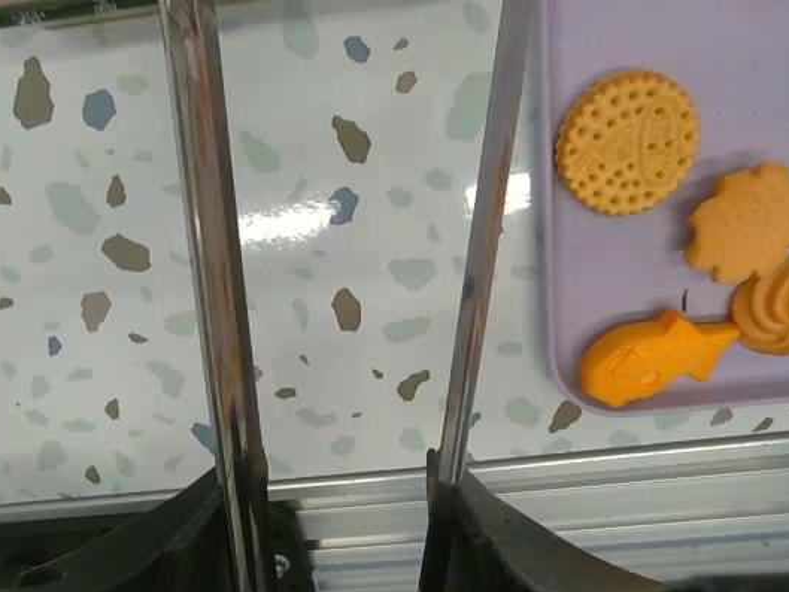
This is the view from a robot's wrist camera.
(1) If the round cookie @ (x=627, y=145) and the swirl cookie @ (x=786, y=312) traded places, would the round cookie @ (x=627, y=145) then be on the right or left of the swirl cookie @ (x=786, y=312) in the photo?
Solution: right
(2) When pixel columns are numbered from the right, which object has the smaller column index, the swirl cookie @ (x=786, y=312) or the round cookie @ (x=627, y=145)?
Solution: the swirl cookie
